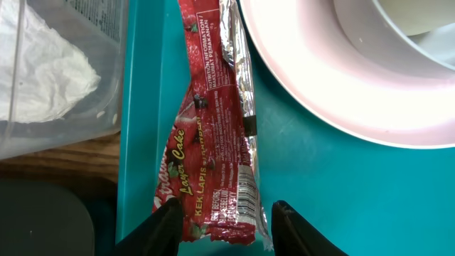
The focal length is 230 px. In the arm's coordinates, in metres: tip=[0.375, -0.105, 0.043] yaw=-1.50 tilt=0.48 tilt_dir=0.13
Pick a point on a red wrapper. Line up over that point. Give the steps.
Red wrapper: at (206, 176)
Spot straight below the gripper: (228, 189)
Error right in the picture ≈ -0.013 m
Error up in the picture ≈ 0.006 m
Picture right, in the arm's axes = (cos(yaw), sin(yaw)) = (cos(-1.50), sin(-1.50)) = (0.071, -0.997)
Picture up, in the arm's axes = (-sin(yaw), cos(yaw)) = (0.997, 0.071)
Move = error right × picture right + error up × picture up = -0.013 × (0.071, -0.997) + 0.006 × (0.997, 0.071) = (0.005, 0.013) m
New position = tip + move = (0.375, -0.105) + (0.005, 0.013) = (0.380, -0.092) m
Length of the move = √(0.005² + 0.013²) = 0.014 m
Lined up before the move (within 0.02 m)? 0.014 < 0.02, so yes
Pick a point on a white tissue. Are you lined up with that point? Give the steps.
White tissue: at (59, 78)
Spot straight below the gripper: (228, 189)
Error right in the picture ≈ -0.097 m
Error up in the picture ≈ 0.062 m
Picture right, in the arm's axes = (cos(yaw), sin(yaw)) = (cos(-1.50), sin(-1.50)) = (0.071, -0.997)
Picture up, in the arm's axes = (-sin(yaw), cos(yaw)) = (0.997, 0.071)
Move = error right × picture right + error up × picture up = -0.097 × (0.071, -0.997) + 0.062 × (0.997, 0.071) = (0.055, 0.101) m
New position = tip + move = (0.375, -0.105) + (0.055, 0.101) = (0.430, -0.004) m
Length of the move = √(0.055² + 0.101²) = 0.115 m
Lined up (within 0.02 m)? 0.115 ≥ 0.02, so no
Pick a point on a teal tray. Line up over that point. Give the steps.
Teal tray: at (370, 190)
Spot straight below the gripper: (228, 189)
Error right in the picture ≈ 0.087 m
Error up in the picture ≈ -0.003 m
Picture right, in the arm's axes = (cos(yaw), sin(yaw)) = (cos(-1.50), sin(-1.50)) = (0.071, -0.997)
Picture up, in the arm's axes = (-sin(yaw), cos(yaw)) = (0.997, 0.071)
Move = error right × picture right + error up × picture up = 0.087 × (0.071, -0.997) + (-0.003) × (0.997, 0.071) = (0.003, -0.087) m
New position = tip + move = (0.375, -0.105) + (0.003, -0.087) = (0.378, -0.192) m
Length of the move = √(0.003² + (-0.087)²) = 0.087 m
Lined up before the move (within 0.02 m)? 0.087 ≥ 0.02, so no
